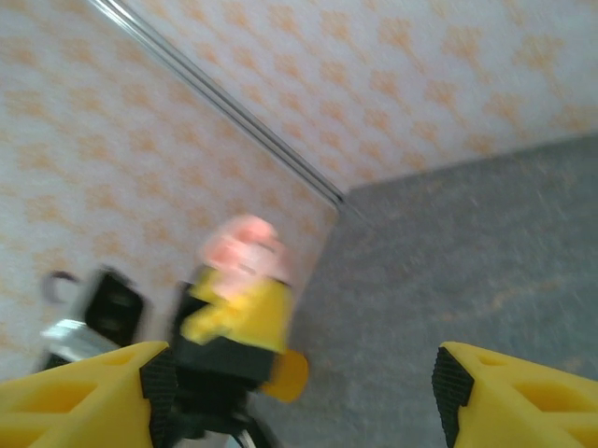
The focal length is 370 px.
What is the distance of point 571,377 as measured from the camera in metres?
0.07

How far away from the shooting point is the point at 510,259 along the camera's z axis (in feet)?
1.67

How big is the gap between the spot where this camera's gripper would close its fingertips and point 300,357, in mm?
642

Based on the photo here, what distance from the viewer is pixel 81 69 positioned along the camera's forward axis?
0.70 meters

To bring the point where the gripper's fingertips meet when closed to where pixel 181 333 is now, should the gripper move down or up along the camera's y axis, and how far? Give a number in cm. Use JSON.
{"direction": "down", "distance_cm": 3.2}

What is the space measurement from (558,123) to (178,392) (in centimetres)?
61.3

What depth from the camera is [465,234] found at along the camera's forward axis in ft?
1.94

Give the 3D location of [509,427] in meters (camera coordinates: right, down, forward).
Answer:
(0.035, 0.035, 0.061)

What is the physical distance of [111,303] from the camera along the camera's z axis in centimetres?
20.9

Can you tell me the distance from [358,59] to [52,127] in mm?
562

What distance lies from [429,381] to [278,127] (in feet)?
2.05

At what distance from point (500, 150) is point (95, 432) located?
0.71 meters

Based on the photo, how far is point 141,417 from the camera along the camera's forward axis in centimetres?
7.6

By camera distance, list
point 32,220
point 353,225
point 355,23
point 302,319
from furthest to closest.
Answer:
1. point 353,225
2. point 302,319
3. point 32,220
4. point 355,23

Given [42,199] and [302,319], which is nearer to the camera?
[42,199]

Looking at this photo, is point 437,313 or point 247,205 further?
point 247,205

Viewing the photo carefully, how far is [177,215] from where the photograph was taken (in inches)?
30.60

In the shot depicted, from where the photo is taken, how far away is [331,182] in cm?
98.1

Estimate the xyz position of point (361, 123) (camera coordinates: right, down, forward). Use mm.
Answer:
(117, -196, 733)

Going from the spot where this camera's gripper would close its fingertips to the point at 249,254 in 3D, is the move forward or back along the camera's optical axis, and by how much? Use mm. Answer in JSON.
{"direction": "forward", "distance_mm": 110}

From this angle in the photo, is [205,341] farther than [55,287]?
No

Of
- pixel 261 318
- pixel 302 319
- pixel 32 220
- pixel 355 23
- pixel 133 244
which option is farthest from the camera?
pixel 302 319

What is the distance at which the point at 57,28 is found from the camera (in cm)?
68.0

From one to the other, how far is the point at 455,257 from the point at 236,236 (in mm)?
468

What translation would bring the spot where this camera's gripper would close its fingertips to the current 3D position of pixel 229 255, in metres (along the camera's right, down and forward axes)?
(-0.043, -0.015, 0.120)

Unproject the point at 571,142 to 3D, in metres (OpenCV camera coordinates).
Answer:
(0.403, -0.118, 0.543)

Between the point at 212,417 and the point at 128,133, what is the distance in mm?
667
